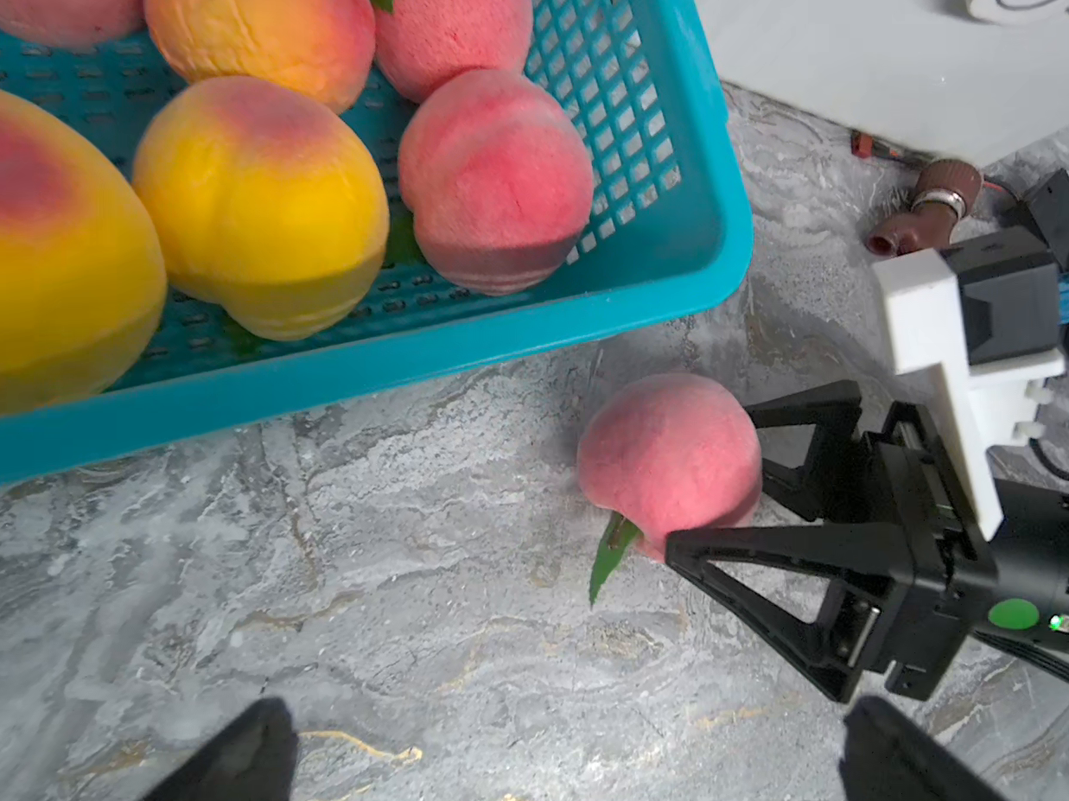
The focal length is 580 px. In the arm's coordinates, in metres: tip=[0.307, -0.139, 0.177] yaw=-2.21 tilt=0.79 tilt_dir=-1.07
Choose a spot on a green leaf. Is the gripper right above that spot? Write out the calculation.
Green leaf: pixel (618, 537)
Where the gripper would land: (422, 622)
Gap right in the picture: about 0.077 m
Gap up in the picture: about 0.032 m
Picture right, in the arm's axes = (cos(yaw), sin(yaw)) = (cos(-2.21), sin(-2.21)) = (-0.597, -0.803)
Picture up, in the arm's axes = (-sin(yaw), cos(yaw)) = (0.803, -0.597)
Move = gap right * picture right + gap up * picture up = 0.077 * (-0.597, -0.803) + 0.032 * (0.803, -0.597) = (-0.020, -0.081) m
Target = tip + move = (0.307, -0.139) + (-0.020, -0.081) = (0.287, -0.220) m
Distance to move = sqrt((-0.020)^2 + (-0.081)^2) = 0.083 m
Lined up (within 0.02 m)? 0.083 >= 0.02, so no
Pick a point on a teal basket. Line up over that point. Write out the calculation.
Teal basket: pixel (607, 27)
Where the gripper would land: (422, 622)
Gap right in the picture: about 0.050 m
Gap up in the picture: about 0.221 m
Picture right, in the arm's axes = (cos(yaw), sin(yaw)) = (cos(-2.21), sin(-2.21)) = (-0.597, -0.803)
Picture up, in the arm's axes = (-sin(yaw), cos(yaw)) = (0.803, -0.597)
Move = gap right * picture right + gap up * picture up = 0.050 * (-0.597, -0.803) + 0.221 * (0.803, -0.597) = (0.148, -0.172) m
Target = tip + move = (0.307, -0.139) + (0.148, -0.172) = (0.455, -0.311) m
Distance to move = sqrt(0.148^2 + (-0.172)^2) = 0.227 m
Lined up before moving (within 0.02 m)? 0.227 >= 0.02, so no
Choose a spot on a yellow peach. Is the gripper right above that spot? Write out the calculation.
Yellow peach: pixel (255, 178)
Where the gripper would land: (422, 622)
Gap right in the picture: about -0.069 m
Gap up in the picture: about 0.131 m
Picture right, in the arm's axes = (cos(yaw), sin(yaw)) = (cos(-2.21), sin(-2.21)) = (-0.597, -0.803)
Picture up, in the arm's axes = (-sin(yaw), cos(yaw)) = (0.803, -0.597)
Move = gap right * picture right + gap up * picture up = -0.069 * (-0.597, -0.803) + 0.131 * (0.803, -0.597) = (0.146, -0.023) m
Target = tip + move = (0.307, -0.139) + (0.146, -0.023) = (0.453, -0.162) m
Distance to move = sqrt(0.146^2 + (-0.023)^2) = 0.148 m
Lined up (within 0.02 m)? 0.148 >= 0.02, so no
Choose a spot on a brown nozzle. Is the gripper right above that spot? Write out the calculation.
Brown nozzle: pixel (918, 228)
Where the gripper would land: (422, 622)
Gap right in the picture: about 0.299 m
Gap up in the picture: about 0.215 m
Picture right, in the arm's axes = (cos(yaw), sin(yaw)) = (cos(-2.21), sin(-2.21)) = (-0.597, -0.803)
Picture up, in the arm's axes = (-sin(yaw), cos(yaw)) = (0.803, -0.597)
Move = gap right * picture right + gap up * picture up = 0.299 * (-0.597, -0.803) + 0.215 * (0.803, -0.597) = (-0.006, -0.368) m
Target = tip + move = (0.307, -0.139) + (-0.006, -0.368) = (0.301, -0.507) m
Distance to move = sqrt((-0.006)^2 + (-0.368)^2) = 0.368 m
Lined up (within 0.02 m)? 0.368 >= 0.02, so no
